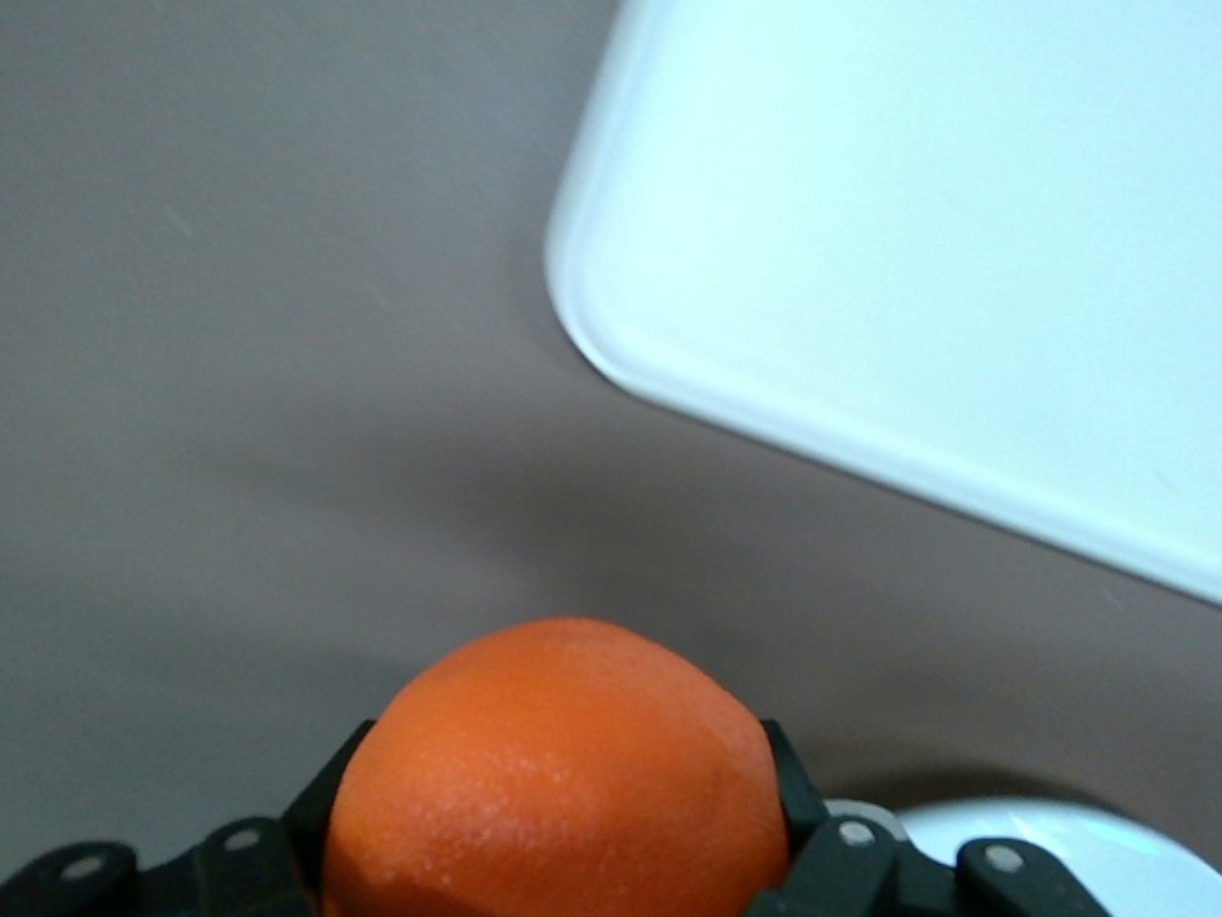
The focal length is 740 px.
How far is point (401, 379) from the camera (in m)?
0.20
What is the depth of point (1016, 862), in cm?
9.8
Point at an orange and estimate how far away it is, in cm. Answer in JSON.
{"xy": [562, 768], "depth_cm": 10.5}
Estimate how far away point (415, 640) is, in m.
0.22
